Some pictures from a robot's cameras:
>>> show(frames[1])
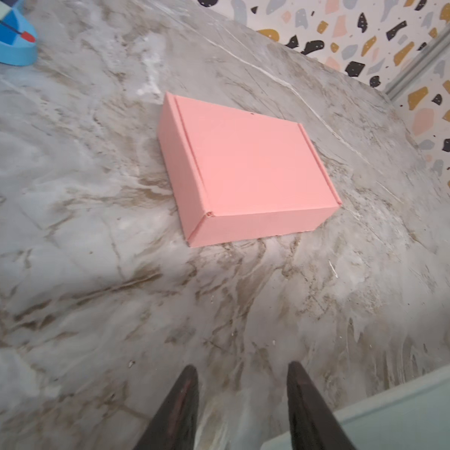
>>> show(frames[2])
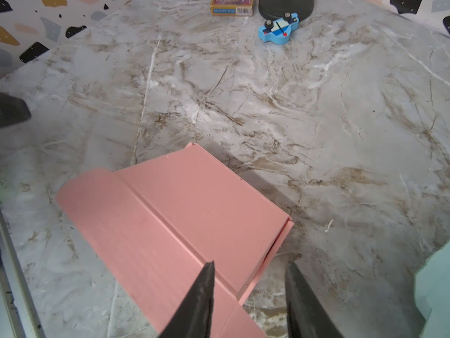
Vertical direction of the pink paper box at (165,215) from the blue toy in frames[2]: down
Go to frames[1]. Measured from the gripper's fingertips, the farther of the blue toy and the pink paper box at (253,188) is the blue toy.
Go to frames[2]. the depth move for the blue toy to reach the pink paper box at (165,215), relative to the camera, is closer
